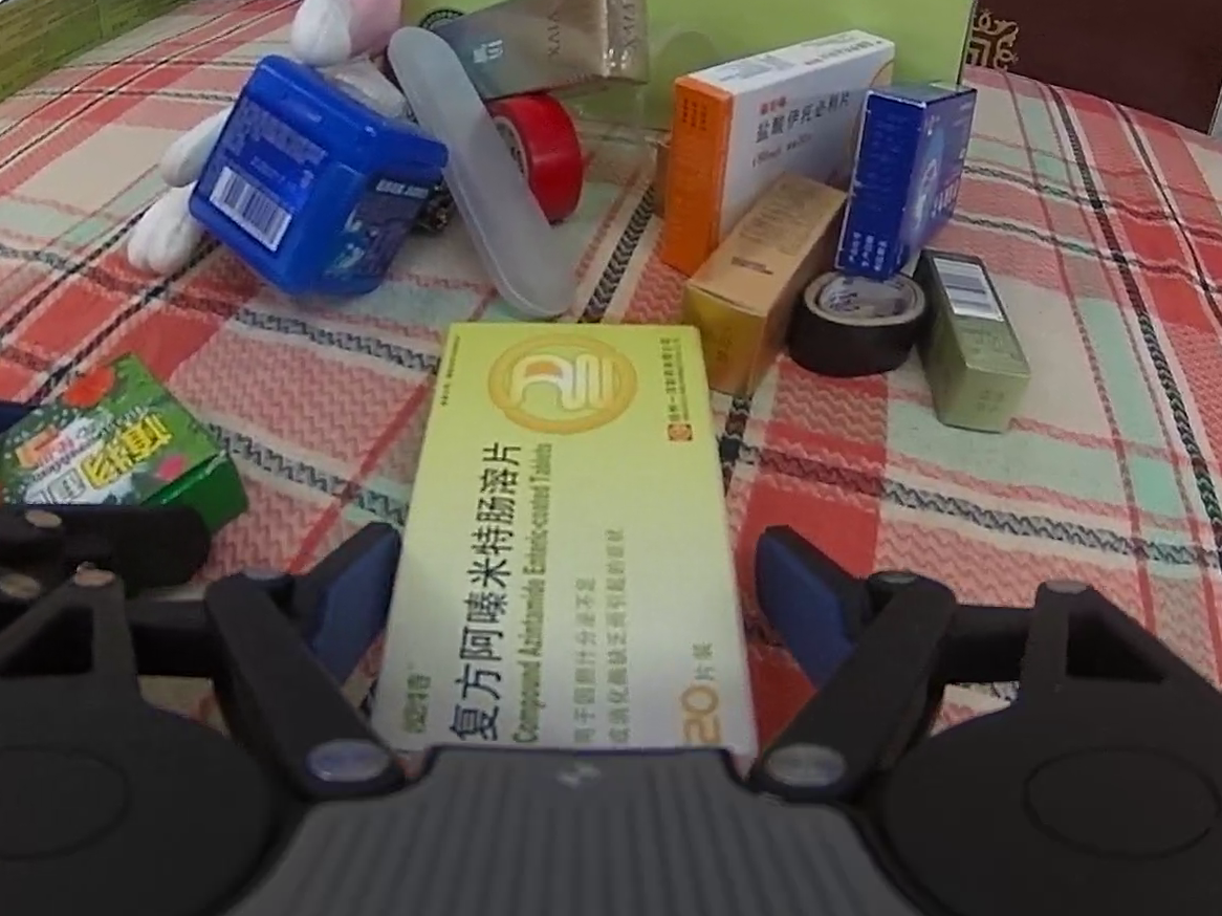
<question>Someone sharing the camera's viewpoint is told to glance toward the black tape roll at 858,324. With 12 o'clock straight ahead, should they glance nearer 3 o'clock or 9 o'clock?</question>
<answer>3 o'clock</answer>
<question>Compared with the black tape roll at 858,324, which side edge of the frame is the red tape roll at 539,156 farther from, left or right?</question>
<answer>right</answer>
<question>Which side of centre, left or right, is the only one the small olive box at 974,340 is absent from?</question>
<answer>left</answer>
